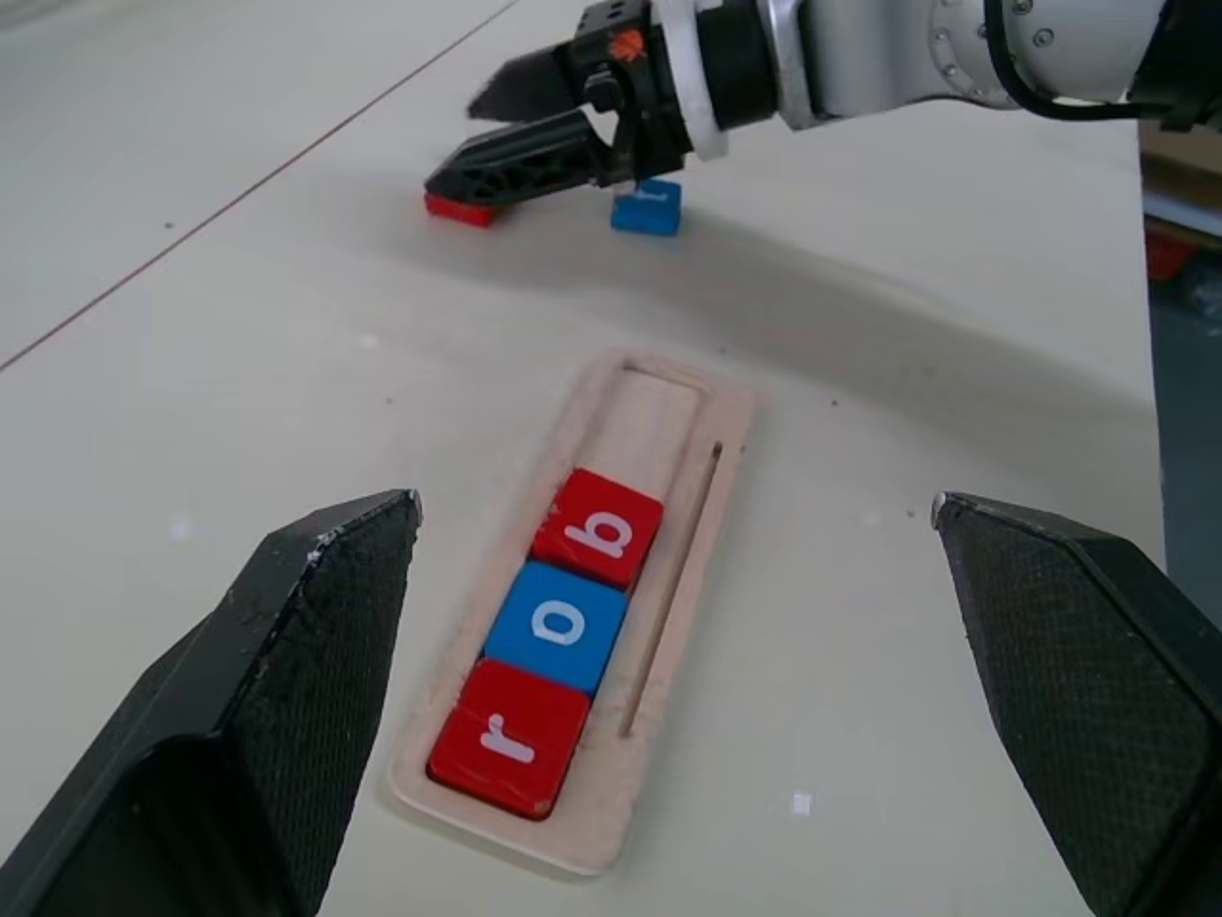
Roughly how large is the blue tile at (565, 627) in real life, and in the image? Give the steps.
Actual size ~ 3.1 cm
Endpoints: (504, 605), (611, 645)
Size in the image = sqrt((611 - 504)**2 + (645 - 605)**2) = 114 px
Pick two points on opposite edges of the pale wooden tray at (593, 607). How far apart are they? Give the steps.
Actual size ~ 6.3 cm
Endpoints: (478, 569), (686, 638)
Size in the image = sqrt((686 - 478)**2 + (638 - 569)**2) = 219 px
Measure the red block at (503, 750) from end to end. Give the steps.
Actual size ~ 3.1 cm
Endpoints: (484, 799), (533, 676)
Size in the image = sqrt((533 - 484)**2 + (799 - 676)**2) = 132 px
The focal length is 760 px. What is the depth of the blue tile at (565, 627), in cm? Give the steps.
Depth = focal length * actual size / size in the image = 760 * 3.1 / 114 = 20.7 cm
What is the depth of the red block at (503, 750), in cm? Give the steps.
Depth = focal length * actual size / size in the image = 760 * 3.1 / 132 = 17.8 cm
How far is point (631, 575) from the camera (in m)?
0.213
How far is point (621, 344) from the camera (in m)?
0.284
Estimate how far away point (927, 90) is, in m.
0.250
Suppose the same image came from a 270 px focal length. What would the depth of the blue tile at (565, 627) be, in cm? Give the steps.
Depth = focal length * actual size / size in the image = 270 * 3.1 / 114 = 7.3 cm
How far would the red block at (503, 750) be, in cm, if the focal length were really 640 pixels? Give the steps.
Depth = focal length * actual size / size in the image = 640 * 3.1 / 132 = 15.0 cm
